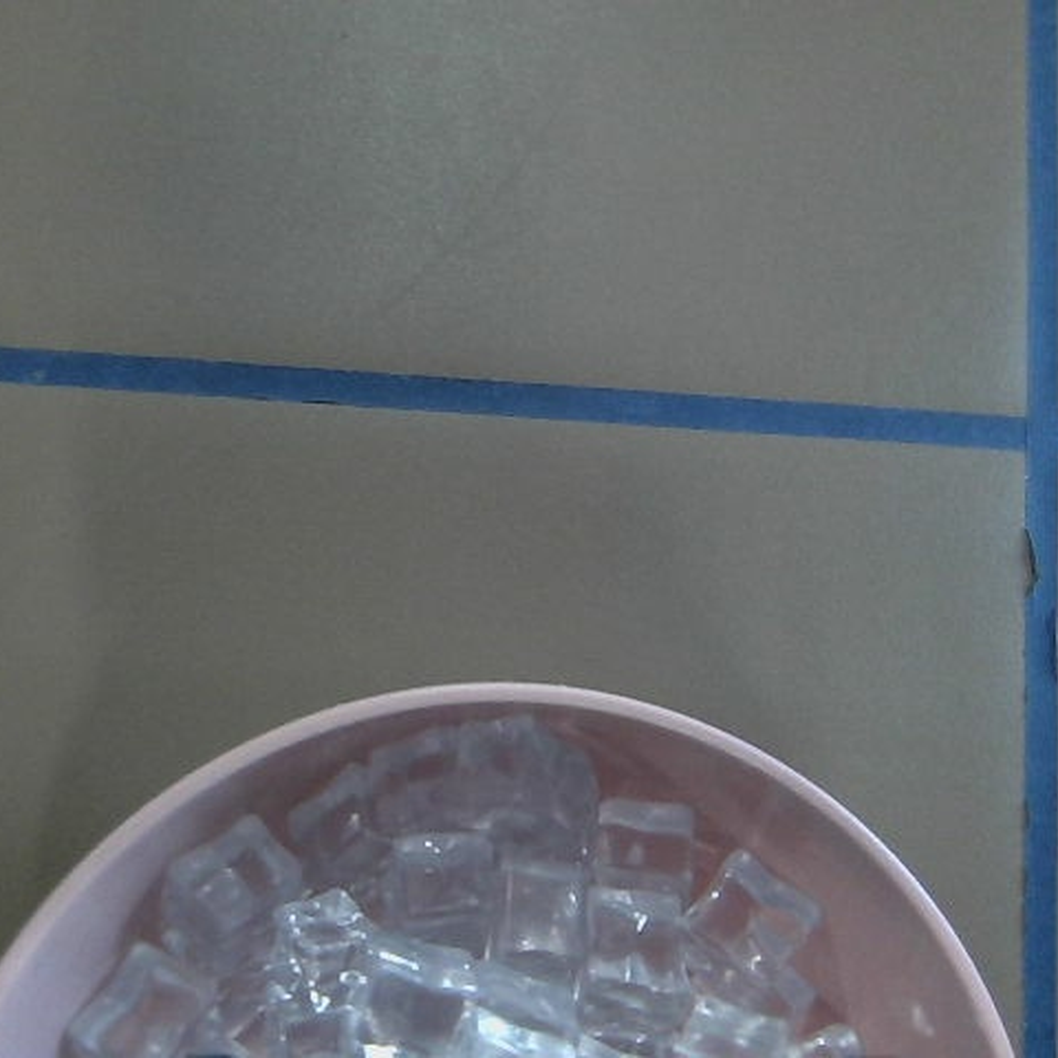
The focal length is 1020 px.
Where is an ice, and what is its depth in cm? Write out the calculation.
Position in the image: (642, 836)
Edge pixels: (597, 844), (693, 852)
Size in the image = √((693 − 597)² + (852 − 844)²) = 96 px
Real size ≈ 2.3 cm
Distance = focal length × real size ÷ size in the image = 1020 × 2.3 ÷ 96 = 24.4 cm
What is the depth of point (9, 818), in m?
0.272
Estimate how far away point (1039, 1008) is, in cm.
28.8
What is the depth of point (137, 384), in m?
0.285
